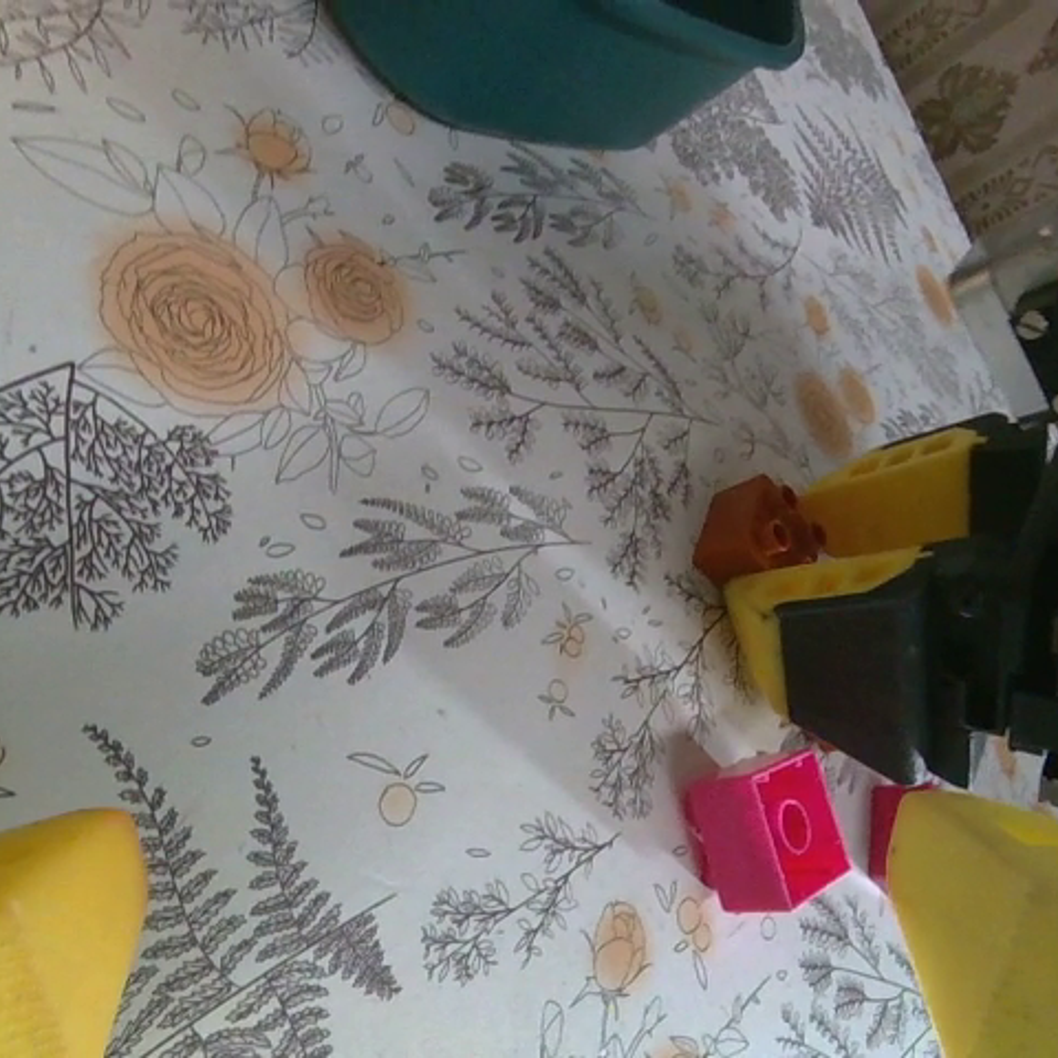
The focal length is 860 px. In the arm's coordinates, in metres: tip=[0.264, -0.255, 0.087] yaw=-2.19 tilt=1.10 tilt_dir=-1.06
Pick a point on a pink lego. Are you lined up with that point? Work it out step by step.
Pink lego: at (772, 827)
Going straight down, the gripper lands at: (241, 891)
Offset right in the image ≈ 0.123 m
Offset up in the image ≈ 0.019 m
Image right, in the arm's axes = (cos(yaw), sin(yaw)) = (cos(-2.19), sin(-2.19)) = (-0.580, -0.814)
Image up, in the arm's axes = (-sin(yaw), cos(yaw)) = (0.814, -0.580)
Move = offset right * image right + offset up * image up = 0.123 * (-0.580, -0.814) + 0.019 * (0.814, -0.580) = (-0.056, -0.111) m
New position = tip + move = (0.264, -0.255) + (-0.056, -0.111) = (0.208, -0.366) m
Distance to move = sqrt((-0.056)^2 + (-0.111)^2) = 0.124 m
Lined up (within 0.02 m)? 0.124 >= 0.02, so no
